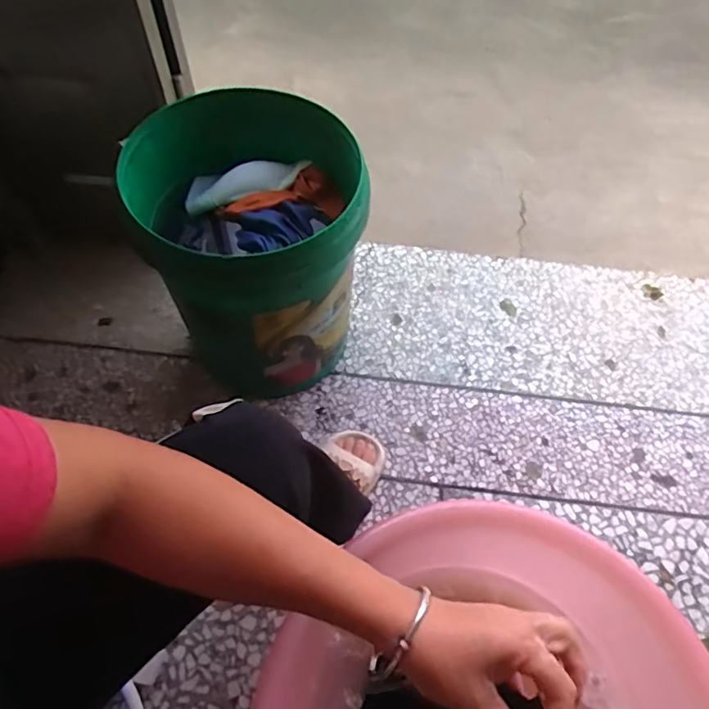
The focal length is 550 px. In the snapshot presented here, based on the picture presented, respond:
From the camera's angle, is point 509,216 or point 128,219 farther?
point 509,216

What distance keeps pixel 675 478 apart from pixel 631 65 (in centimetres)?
130.2

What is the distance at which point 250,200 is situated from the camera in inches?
31.89

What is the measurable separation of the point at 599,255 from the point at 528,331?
0.992ft

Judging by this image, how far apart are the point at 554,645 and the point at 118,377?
835 mm

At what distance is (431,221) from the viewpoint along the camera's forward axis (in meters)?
1.221

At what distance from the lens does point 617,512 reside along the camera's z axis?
850 mm

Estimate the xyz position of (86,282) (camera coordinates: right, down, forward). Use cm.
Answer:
(-53.7, -14.5, 109.3)

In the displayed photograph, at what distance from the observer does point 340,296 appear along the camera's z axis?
79.3cm

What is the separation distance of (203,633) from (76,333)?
0.607 meters

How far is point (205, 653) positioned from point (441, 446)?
45.7cm

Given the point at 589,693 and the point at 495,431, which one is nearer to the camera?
the point at 589,693

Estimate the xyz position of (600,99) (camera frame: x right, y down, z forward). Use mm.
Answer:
(695, -720, 1541)

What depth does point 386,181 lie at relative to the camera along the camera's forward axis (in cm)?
127.7

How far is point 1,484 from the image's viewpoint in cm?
26.8

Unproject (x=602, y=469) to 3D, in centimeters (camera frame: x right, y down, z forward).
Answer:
(40.1, 18.6, 88.1)

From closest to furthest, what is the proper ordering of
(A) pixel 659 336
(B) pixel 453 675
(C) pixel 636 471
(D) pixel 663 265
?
(B) pixel 453 675 < (C) pixel 636 471 < (A) pixel 659 336 < (D) pixel 663 265

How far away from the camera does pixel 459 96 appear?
1570 mm

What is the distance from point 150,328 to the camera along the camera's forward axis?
3.445 ft

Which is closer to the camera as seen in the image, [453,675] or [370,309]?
[453,675]

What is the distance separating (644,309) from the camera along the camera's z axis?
41.58 inches

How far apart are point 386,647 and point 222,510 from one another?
0.432 feet

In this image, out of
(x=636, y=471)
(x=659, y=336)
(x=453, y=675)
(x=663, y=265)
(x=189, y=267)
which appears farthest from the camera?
(x=663, y=265)
